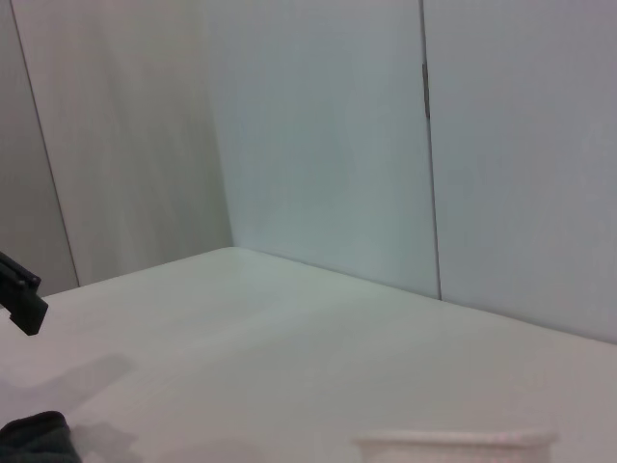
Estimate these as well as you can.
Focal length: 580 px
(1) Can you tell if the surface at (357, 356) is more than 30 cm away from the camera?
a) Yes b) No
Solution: a) Yes
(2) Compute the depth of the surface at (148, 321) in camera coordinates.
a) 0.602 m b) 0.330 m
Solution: a) 0.602 m
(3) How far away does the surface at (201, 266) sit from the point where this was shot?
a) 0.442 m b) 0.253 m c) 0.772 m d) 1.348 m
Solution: c) 0.772 m
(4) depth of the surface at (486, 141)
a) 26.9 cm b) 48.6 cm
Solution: b) 48.6 cm
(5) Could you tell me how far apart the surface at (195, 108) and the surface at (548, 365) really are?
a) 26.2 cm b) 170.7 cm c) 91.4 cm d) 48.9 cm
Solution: c) 91.4 cm
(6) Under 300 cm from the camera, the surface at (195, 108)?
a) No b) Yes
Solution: b) Yes
